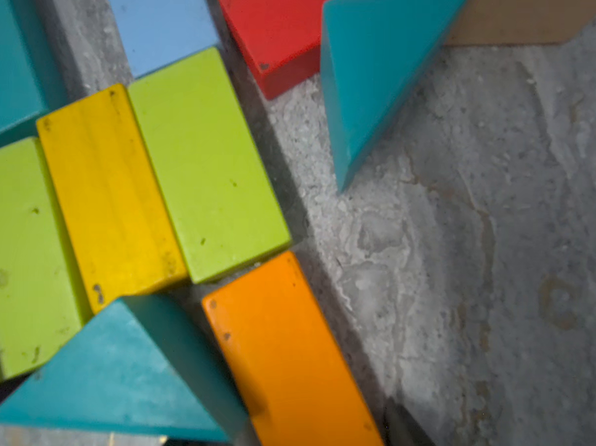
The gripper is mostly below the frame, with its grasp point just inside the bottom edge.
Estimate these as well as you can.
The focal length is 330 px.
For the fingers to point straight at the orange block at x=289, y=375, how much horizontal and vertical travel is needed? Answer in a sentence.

Along its own axes, the gripper should go toward the orange block at x=289, y=375 by 3 mm to the left and 21 mm up.

